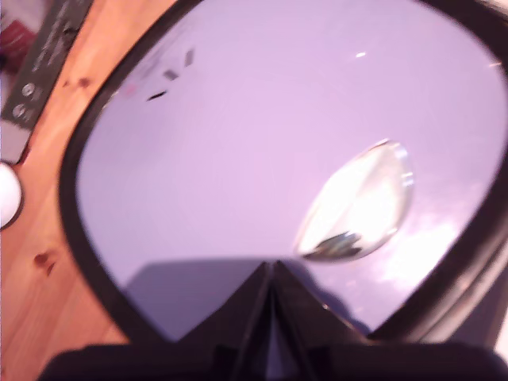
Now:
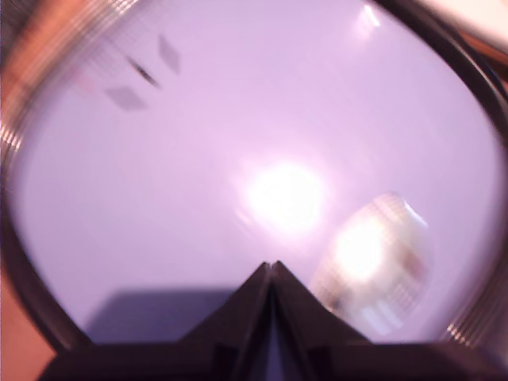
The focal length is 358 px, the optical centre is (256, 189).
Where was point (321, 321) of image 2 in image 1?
on the gripper
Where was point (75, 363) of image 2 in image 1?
on the gripper
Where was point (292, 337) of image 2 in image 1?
on the gripper
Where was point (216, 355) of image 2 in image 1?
on the gripper
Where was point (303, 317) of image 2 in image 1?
on the gripper
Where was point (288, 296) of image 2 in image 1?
on the gripper
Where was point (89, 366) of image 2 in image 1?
on the gripper
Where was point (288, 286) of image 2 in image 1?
on the gripper
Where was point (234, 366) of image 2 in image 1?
on the gripper
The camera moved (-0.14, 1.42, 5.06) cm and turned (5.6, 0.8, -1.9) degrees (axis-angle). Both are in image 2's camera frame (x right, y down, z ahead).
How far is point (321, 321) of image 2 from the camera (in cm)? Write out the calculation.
In image 1: it moves with the camera, so can't triangulate
Depth by eye ~ 8.7 cm
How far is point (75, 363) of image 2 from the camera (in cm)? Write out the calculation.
In image 1: it moves with the camera, so can't triangulate
Depth by eye ~ 5.5 cm
